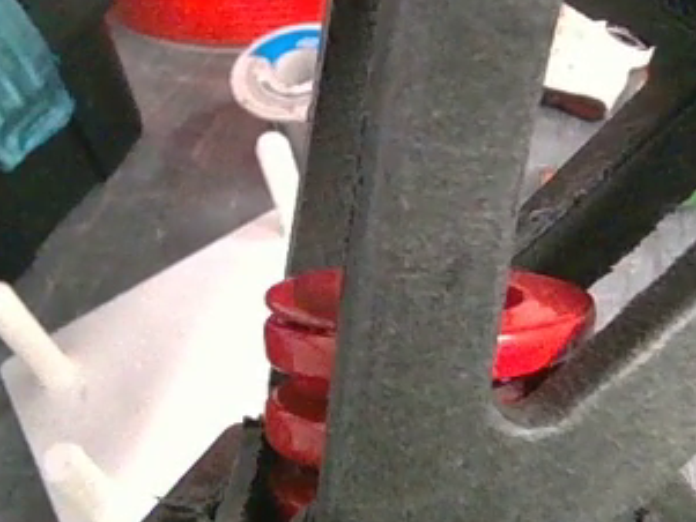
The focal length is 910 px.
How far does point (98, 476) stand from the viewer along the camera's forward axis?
358 mm

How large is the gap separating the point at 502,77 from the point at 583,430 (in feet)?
0.087

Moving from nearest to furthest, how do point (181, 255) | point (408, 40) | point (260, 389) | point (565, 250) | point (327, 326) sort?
point (408, 40) < point (327, 326) < point (565, 250) < point (260, 389) < point (181, 255)

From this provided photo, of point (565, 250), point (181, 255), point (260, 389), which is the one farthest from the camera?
point (181, 255)

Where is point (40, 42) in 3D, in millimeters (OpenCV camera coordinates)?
(-132, -95, 398)

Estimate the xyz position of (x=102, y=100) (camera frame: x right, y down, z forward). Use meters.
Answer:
(-0.121, -0.080, 0.458)

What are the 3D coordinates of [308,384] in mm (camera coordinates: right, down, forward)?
(-3, 11, 85)

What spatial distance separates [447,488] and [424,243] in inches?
0.75

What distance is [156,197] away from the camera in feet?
1.586

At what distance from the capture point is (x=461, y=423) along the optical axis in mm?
66

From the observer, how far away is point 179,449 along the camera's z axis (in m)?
0.373

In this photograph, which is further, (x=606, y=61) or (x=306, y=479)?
(x=606, y=61)

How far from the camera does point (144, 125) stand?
519mm

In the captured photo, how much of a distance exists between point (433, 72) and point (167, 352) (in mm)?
357

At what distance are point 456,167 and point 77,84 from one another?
1.330 feet

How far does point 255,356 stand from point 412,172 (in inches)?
13.24

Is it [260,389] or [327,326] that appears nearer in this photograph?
[327,326]

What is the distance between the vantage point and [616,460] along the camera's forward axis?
0.066 metres

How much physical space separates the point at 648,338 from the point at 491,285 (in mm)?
12

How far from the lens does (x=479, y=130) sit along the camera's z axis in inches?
2.35

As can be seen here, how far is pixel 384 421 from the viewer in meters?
0.067

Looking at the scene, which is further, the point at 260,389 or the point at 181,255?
the point at 181,255

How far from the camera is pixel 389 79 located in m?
0.060
